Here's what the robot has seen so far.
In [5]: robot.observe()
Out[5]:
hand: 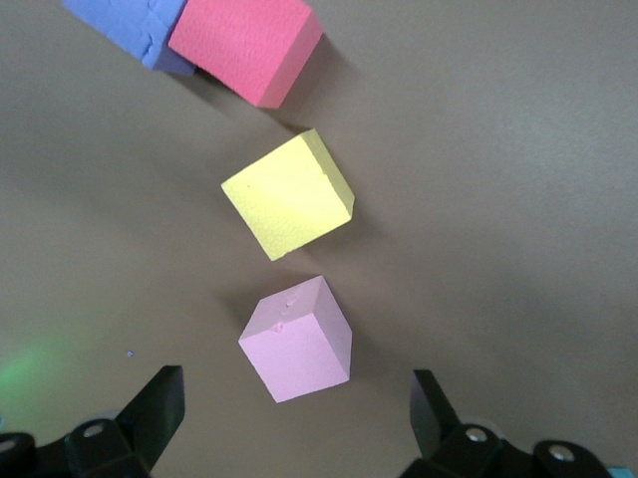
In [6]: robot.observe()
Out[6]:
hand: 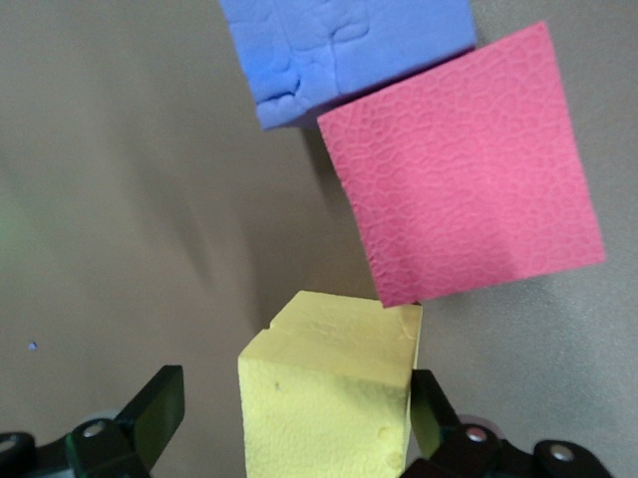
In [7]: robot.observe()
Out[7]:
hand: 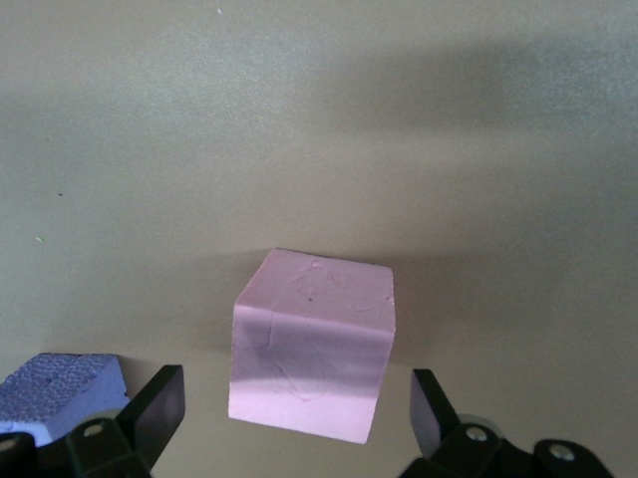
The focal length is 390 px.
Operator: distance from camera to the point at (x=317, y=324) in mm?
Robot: It's about 150 millimetres away.
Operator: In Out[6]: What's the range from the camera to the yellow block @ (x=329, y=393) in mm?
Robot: Looks like 128 millimetres.
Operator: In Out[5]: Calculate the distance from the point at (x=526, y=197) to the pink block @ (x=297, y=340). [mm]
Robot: The distance is about 194 millimetres.
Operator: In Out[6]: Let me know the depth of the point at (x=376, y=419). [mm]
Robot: It's 125 millimetres away.
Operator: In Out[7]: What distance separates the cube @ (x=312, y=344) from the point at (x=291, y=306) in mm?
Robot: Somewhere around 17 millimetres.
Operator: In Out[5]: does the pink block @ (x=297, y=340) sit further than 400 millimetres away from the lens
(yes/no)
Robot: No.
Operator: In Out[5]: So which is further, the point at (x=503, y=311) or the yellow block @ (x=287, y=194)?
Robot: It's the point at (x=503, y=311).
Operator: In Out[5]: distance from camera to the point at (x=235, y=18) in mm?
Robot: About 207 millimetres from the camera.
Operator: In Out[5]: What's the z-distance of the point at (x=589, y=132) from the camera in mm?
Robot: Close to 261 millimetres.
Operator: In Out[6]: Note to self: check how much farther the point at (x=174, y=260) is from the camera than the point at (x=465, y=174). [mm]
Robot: Approximately 111 millimetres.
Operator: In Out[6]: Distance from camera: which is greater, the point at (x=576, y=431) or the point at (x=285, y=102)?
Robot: It's the point at (x=576, y=431).
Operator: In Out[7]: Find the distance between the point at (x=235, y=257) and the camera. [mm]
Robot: The point at (x=235, y=257) sits about 210 millimetres away.
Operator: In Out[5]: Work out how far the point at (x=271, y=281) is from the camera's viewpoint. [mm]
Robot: It's roughly 323 millimetres from the lens.
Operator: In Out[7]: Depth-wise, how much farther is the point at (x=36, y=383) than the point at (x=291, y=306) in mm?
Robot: Approximately 69 millimetres.
